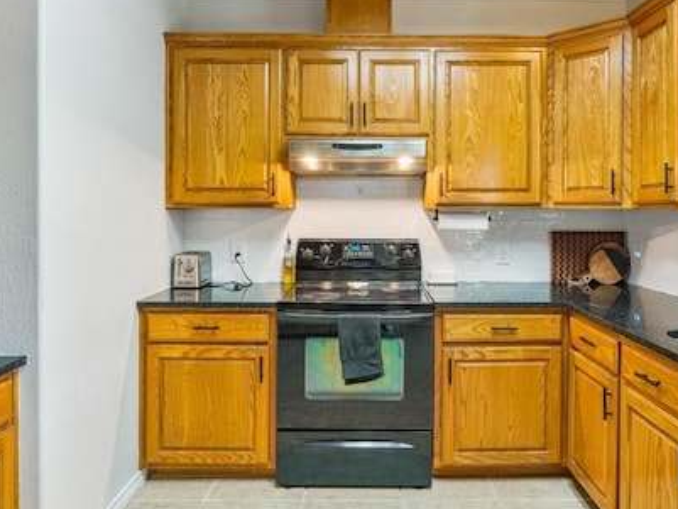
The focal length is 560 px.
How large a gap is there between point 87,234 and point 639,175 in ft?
7.94

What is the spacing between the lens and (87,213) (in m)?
2.18

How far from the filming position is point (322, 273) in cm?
325

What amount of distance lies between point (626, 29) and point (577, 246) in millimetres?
1252

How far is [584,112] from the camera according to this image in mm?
2791

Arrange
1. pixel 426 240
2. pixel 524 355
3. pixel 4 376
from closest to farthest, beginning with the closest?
pixel 4 376 → pixel 524 355 → pixel 426 240

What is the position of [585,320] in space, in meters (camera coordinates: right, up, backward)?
(1.11, -0.29, -2.44)

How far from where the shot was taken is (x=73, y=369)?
6.97 feet

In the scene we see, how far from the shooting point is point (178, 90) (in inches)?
118

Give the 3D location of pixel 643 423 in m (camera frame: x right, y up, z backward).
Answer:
(1.08, -0.60, -1.93)

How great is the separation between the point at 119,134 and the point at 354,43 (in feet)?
4.24

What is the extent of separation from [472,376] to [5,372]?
6.25ft

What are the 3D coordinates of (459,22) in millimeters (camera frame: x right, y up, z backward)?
(725, 1393, -3258)

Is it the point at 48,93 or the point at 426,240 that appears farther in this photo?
the point at 426,240

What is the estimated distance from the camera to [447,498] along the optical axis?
2596mm

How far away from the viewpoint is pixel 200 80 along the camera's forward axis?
3000 mm

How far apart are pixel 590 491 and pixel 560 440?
1.06 feet

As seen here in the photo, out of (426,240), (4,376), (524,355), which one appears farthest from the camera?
(426,240)

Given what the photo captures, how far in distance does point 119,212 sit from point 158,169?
0.53m

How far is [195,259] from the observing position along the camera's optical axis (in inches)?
122

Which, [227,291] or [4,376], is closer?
[4,376]

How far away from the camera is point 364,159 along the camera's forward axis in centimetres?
287

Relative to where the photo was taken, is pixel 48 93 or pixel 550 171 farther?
pixel 550 171
